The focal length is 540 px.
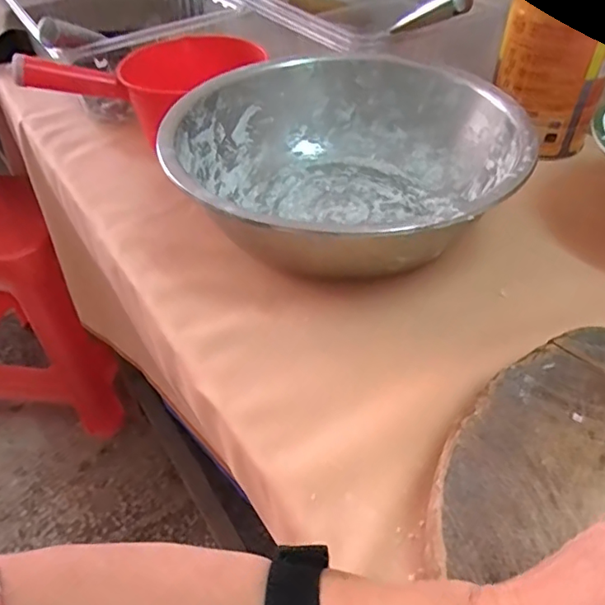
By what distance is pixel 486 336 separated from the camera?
18.36 inches

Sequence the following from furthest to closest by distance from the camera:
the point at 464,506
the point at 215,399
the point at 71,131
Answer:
1. the point at 71,131
2. the point at 215,399
3. the point at 464,506

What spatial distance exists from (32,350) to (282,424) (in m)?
1.212

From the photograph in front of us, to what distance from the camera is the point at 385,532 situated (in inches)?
13.12

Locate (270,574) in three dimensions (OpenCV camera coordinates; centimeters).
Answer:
(-1.3, 11.1, 22.0)

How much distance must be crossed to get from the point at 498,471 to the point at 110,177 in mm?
531

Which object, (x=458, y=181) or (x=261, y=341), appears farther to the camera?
(x=458, y=181)

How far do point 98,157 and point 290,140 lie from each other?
0.247m

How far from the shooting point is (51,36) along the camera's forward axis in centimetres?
63.3

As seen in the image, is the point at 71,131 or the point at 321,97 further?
the point at 71,131

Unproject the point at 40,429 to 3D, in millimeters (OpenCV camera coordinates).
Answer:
(-592, 288, 1219)

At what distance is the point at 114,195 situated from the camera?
61.2 cm

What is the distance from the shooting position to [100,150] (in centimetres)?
70.6

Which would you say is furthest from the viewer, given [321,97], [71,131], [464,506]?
[71,131]

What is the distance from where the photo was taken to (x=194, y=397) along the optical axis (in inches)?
17.28

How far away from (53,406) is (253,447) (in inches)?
38.29

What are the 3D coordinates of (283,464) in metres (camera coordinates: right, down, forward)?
(-0.013, 0.112, 0.371)

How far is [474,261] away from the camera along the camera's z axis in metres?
0.503

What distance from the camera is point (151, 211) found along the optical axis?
57.7 centimetres

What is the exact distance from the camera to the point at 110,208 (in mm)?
596

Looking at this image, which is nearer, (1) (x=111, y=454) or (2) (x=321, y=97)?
(2) (x=321, y=97)

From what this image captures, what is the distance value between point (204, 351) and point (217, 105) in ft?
0.972

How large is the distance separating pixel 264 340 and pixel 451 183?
29.2cm
